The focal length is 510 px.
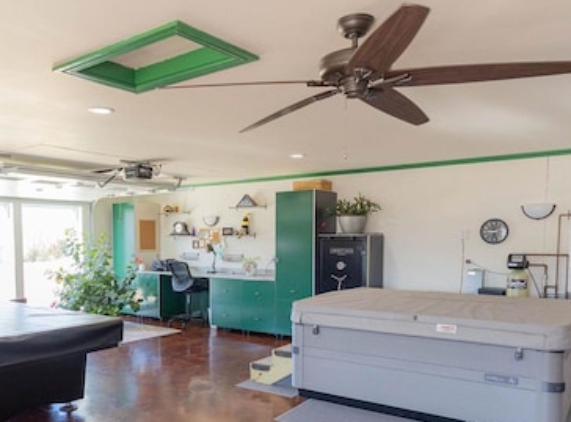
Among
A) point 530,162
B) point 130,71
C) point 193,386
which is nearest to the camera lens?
point 130,71

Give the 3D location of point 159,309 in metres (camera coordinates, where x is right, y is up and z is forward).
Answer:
(-2.25, -1.75, 8.68)

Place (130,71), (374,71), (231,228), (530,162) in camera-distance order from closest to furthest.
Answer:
(374,71) → (130,71) → (530,162) → (231,228)

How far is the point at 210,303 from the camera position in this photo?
8089mm

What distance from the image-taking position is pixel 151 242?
9.48 meters

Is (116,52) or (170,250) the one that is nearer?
(116,52)

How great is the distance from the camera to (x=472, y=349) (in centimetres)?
395

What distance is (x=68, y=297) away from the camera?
7.15 meters

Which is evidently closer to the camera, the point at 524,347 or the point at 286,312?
the point at 524,347

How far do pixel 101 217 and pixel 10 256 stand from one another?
185 cm

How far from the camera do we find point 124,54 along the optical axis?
285 cm

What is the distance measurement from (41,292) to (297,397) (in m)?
6.05

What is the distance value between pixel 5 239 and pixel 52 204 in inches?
41.7

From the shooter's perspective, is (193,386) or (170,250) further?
(170,250)

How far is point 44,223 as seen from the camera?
29.0 feet

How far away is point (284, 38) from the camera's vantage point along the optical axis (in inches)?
106

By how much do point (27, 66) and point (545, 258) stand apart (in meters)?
5.68

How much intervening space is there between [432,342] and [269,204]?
15.2ft

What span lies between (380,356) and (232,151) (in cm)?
282

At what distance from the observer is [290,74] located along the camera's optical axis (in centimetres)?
325

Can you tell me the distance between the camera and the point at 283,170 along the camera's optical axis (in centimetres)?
753

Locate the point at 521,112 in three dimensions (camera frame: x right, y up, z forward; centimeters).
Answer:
(183, 75, 440)

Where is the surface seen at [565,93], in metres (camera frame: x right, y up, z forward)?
(1.90, 0.78, 3.89)
